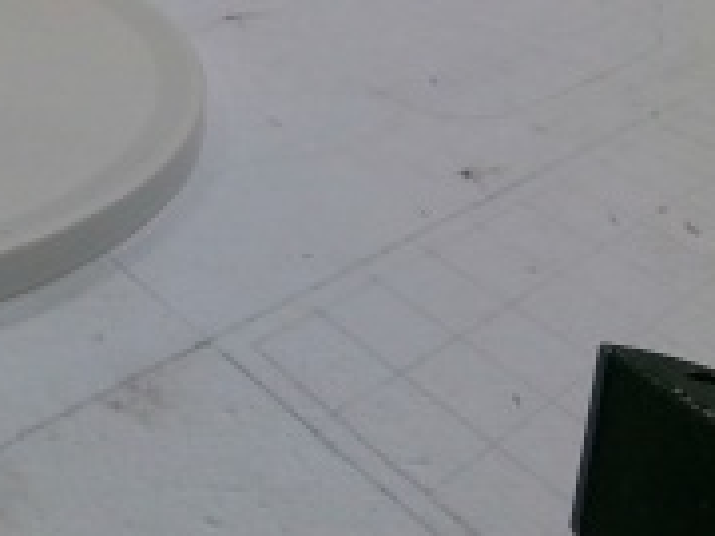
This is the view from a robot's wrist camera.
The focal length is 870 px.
From the camera, how far is the surface at 252,430?
a: 16.5 centimetres b: 9.9 centimetres
-> a
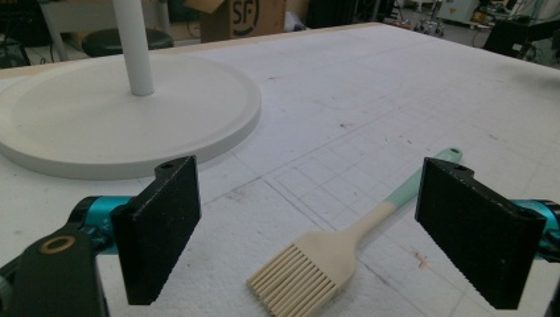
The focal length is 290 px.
From the camera, how far is the surface at 237,94?
a: 17.1 centimetres b: 43.0 centimetres c: 27.1 centimetres d: 10.8 centimetres
-> c
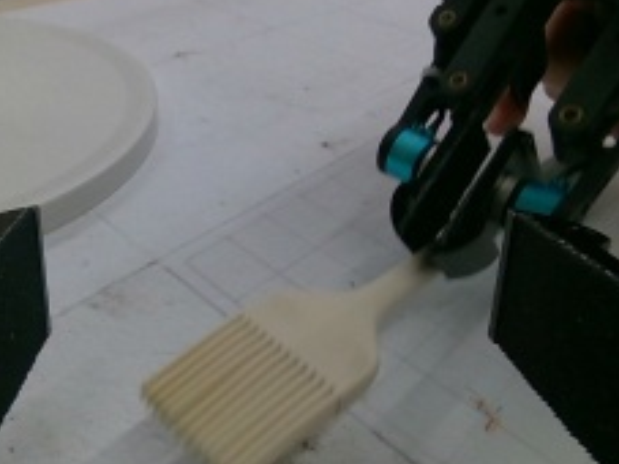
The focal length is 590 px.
From the camera, how far is the surface at 58,148?
a: 21.8 centimetres b: 45.3 centimetres
-> a
